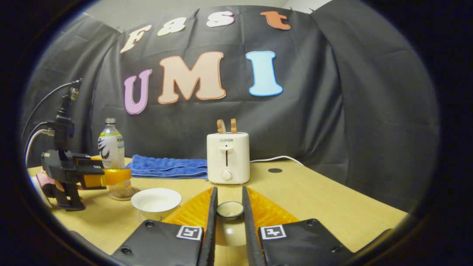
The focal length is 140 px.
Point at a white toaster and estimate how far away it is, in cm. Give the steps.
Pixel: (227, 144)
Endpoints: (207, 158), (249, 158)
Span in pixels = 249 - 207 = 42 px
Actual span: about 13.2 cm
Depth = focal length * actual span / span in pixels = 140 * 13.2 / 42 = 44.0 cm
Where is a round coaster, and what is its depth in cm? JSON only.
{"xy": [134, 188], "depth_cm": 32.2}
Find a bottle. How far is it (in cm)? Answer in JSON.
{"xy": [111, 140], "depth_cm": 23.8}
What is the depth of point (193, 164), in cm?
56.5
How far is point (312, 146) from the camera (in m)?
0.70
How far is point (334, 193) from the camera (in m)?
0.28
